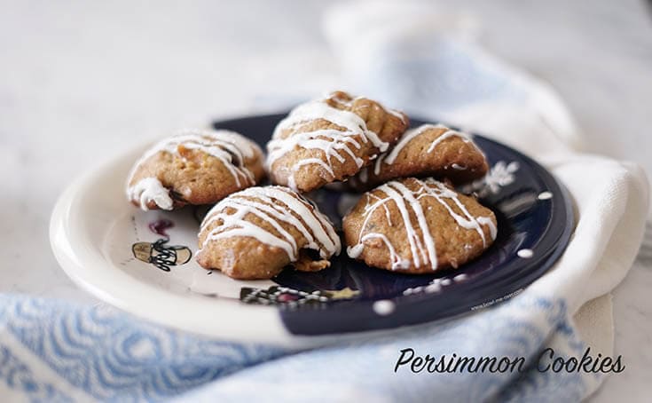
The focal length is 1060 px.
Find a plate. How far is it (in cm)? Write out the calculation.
Pixel: (298, 299)
Edges: (60, 264), (561, 253)
Apparent size = sqrt((561 - 60)**2 + (264 - 253)**2) = 501 px
Actual size ~ 19.5 cm
Distance from the camera = focal length * actual size / apparent size = 1060 * 19.5 / 501 = 41.3 cm
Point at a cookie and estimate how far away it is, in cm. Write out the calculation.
Pixel: (417, 227)
Edges: (342, 225), (495, 227)
Apparent size = sqrt((495 - 342)**2 + (227 - 225)**2) = 153 px
Actual size ~ 6.1 cm
Distance from the camera = focal length * actual size / apparent size = 1060 * 6.1 / 153 = 42.3 cm
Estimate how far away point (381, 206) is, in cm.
43.5
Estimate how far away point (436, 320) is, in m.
0.379
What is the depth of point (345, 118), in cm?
44.2
